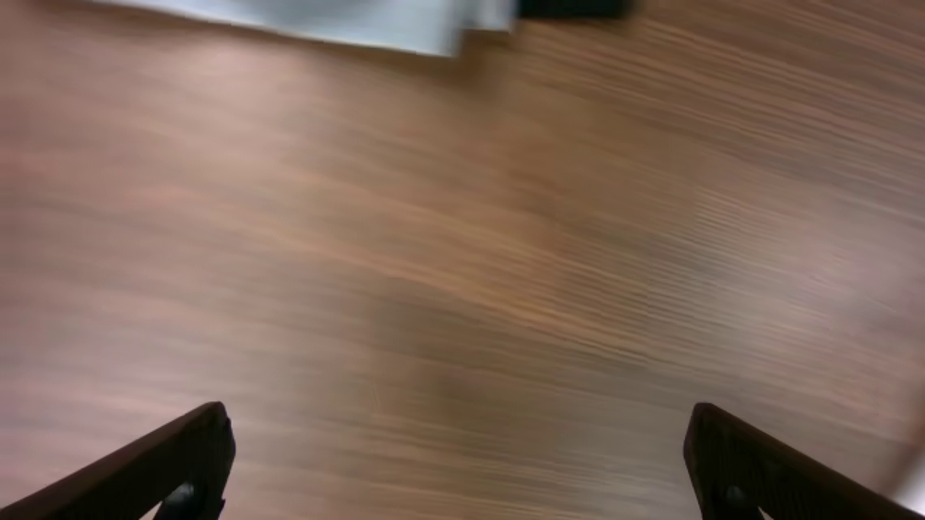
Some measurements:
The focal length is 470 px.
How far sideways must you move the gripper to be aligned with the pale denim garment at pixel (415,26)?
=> Roughly 0.5 inches left for the pale denim garment at pixel (415,26).
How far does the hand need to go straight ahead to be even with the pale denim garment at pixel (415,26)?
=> Looks like 3.4 inches.
